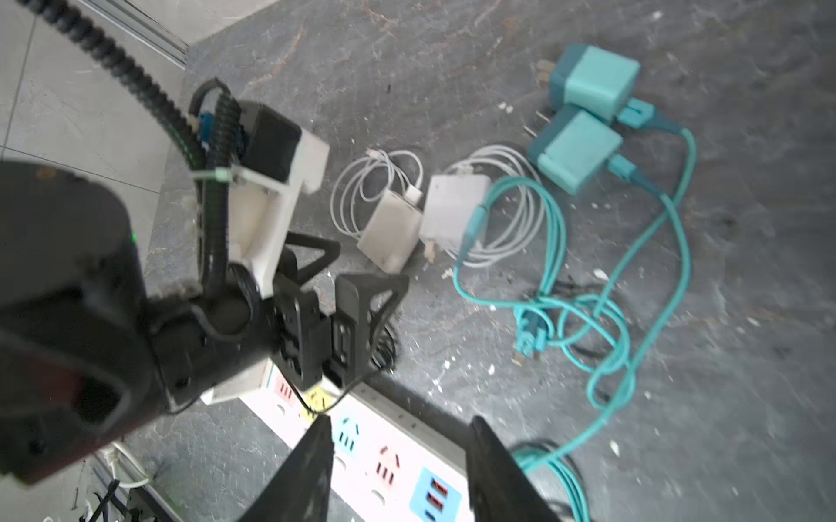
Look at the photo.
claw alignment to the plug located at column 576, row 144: 4.8 inches right / 2.5 inches up
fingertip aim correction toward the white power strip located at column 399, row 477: 0.0 inches right / 6.0 inches down
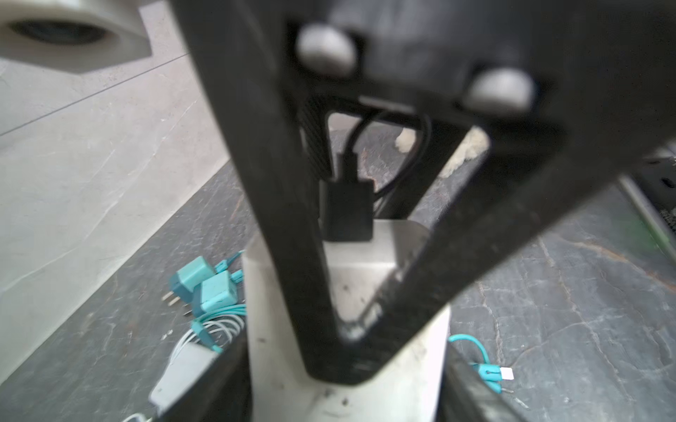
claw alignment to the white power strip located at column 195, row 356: 5.4 inches left / 5.6 inches down
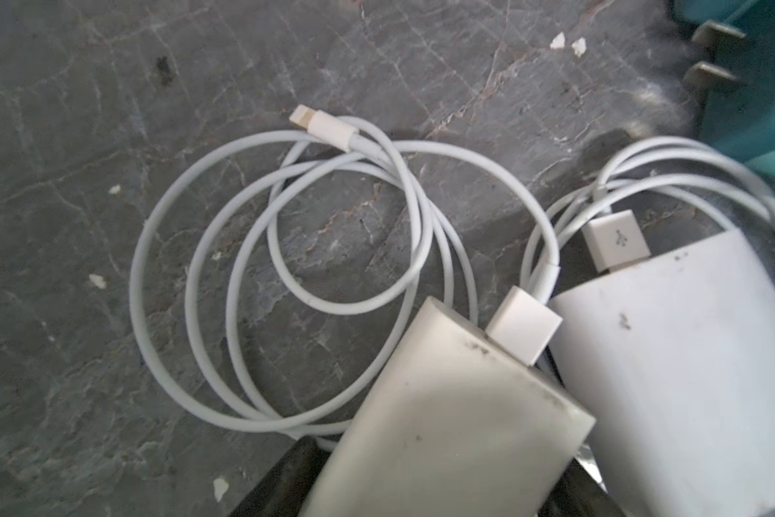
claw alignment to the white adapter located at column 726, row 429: 2.5 inches right / 1.2 inches up
